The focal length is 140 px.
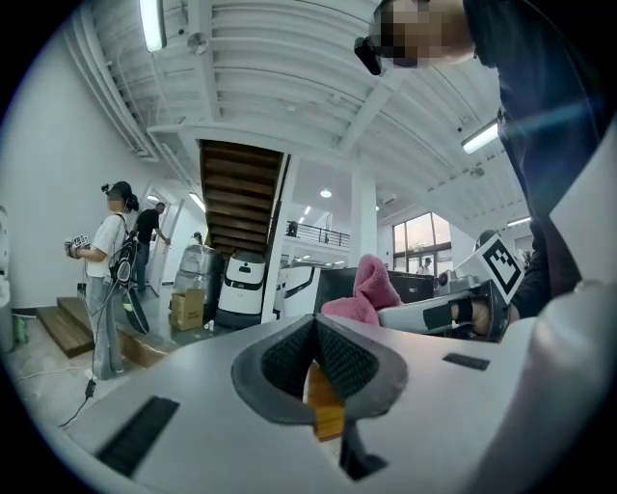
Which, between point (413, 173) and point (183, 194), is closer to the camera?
point (413, 173)

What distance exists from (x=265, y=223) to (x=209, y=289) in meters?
1.585

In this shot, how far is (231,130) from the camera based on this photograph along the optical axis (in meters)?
1.399

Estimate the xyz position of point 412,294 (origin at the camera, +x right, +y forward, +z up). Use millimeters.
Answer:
(394, 489, -201)

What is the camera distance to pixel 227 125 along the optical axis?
133.5 centimetres

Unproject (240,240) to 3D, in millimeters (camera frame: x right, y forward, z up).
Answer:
(-1582, 3045, 64)

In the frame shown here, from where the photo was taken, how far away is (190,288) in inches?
69.17

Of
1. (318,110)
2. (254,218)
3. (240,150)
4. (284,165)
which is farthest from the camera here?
(254,218)

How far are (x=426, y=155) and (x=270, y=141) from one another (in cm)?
220.8

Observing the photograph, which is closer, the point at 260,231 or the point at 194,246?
the point at 194,246

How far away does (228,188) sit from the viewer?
2.244 metres

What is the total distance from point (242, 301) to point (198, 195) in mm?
2801

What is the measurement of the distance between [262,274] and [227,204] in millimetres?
1534

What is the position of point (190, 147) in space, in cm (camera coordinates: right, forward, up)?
(-183.8, 157.8, 146.4)

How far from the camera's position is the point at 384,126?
1408 millimetres

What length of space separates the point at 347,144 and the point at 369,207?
2.805 ft

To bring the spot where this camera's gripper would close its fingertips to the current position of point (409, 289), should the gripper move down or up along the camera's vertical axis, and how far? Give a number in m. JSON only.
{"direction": "down", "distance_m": 0.125}

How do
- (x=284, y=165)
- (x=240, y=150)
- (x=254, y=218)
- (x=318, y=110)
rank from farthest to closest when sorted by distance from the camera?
(x=254, y=218) > (x=284, y=165) > (x=240, y=150) > (x=318, y=110)

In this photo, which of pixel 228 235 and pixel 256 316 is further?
pixel 228 235

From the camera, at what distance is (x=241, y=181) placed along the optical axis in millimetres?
2219

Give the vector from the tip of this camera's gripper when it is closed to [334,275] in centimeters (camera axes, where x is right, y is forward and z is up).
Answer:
(10.0, 58.1, -10.1)

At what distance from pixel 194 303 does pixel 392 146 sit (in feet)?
10.939

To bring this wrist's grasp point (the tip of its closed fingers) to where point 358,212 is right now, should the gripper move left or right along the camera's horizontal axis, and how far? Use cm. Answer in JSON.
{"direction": "right", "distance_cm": 55.2}

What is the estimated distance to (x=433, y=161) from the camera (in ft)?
5.442

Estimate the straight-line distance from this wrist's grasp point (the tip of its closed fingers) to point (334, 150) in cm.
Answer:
202.7

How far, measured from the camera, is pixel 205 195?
2188 millimetres

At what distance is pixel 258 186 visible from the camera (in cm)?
229.1
